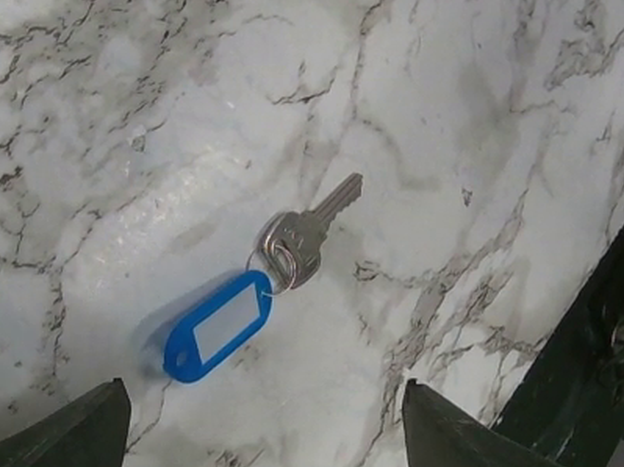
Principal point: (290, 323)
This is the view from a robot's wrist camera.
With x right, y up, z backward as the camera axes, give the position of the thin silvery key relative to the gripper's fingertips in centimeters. 0.8, 4.9, -6.5
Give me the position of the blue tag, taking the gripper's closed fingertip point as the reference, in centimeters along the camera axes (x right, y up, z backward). -1.9, 1.6, -4.3
